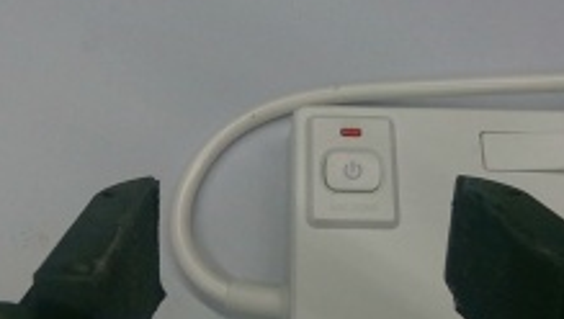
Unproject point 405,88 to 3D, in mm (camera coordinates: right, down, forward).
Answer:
(46, -26, 212)

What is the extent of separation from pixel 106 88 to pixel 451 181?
0.14 m

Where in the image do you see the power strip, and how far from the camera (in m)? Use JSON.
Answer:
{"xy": [426, 253], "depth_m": 0.176}

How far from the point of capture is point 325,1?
0.24 m

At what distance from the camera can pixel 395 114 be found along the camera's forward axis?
19.3 cm

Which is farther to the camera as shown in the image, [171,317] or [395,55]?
[395,55]

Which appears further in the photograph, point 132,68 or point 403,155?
point 132,68

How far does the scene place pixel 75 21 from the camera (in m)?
0.23

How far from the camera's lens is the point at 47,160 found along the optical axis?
211 millimetres

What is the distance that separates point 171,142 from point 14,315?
151mm

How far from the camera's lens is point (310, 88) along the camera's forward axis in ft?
0.74

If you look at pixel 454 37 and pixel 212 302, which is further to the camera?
pixel 454 37

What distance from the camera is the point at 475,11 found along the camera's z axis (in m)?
0.24

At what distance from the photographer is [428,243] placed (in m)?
0.18

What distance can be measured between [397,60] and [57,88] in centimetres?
13.8

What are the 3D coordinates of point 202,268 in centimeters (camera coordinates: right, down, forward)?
(-2.7, 3.7, 18.8)

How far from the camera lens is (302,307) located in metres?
0.17

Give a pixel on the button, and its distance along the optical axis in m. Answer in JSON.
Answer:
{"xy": [351, 171], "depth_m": 0.183}

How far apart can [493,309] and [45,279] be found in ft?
0.22
